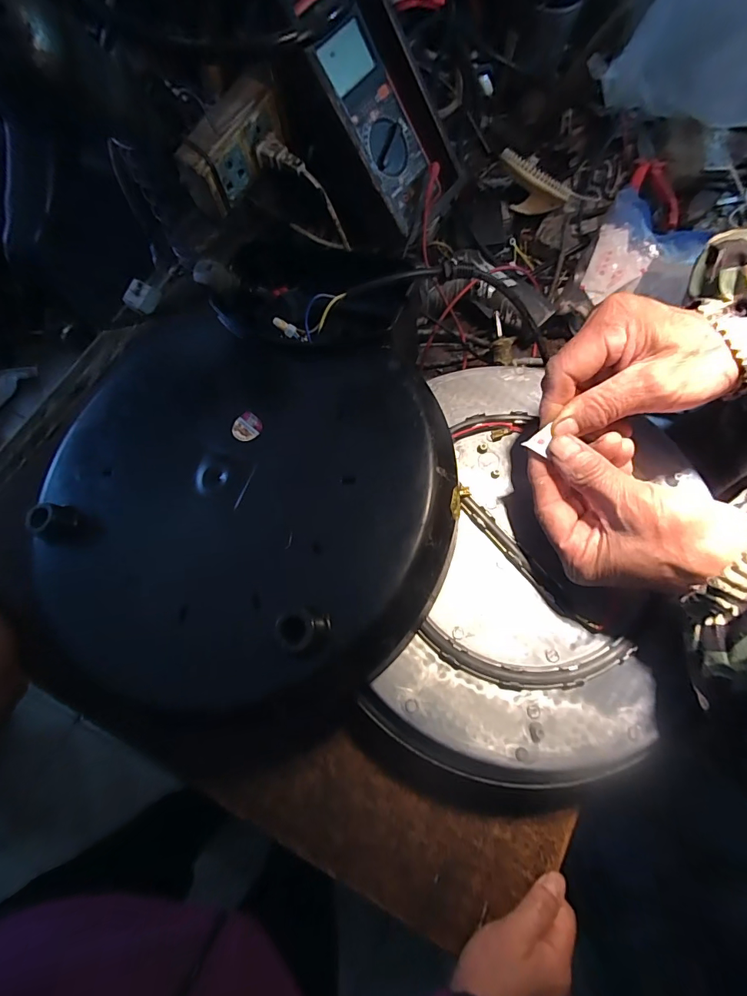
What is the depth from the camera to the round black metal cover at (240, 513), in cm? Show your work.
Edges: (27, 519), (454, 522)
Actual span parallel to the image plane ≈ 31.1 cm
Span in pixels = √((454 - 27)² + (522 - 519)²) = 427 px
Focal length ≈ 430 px
Depth = focal length · actual span / span in pixels = 430 · 31.1 / 427 = 31.3 cm
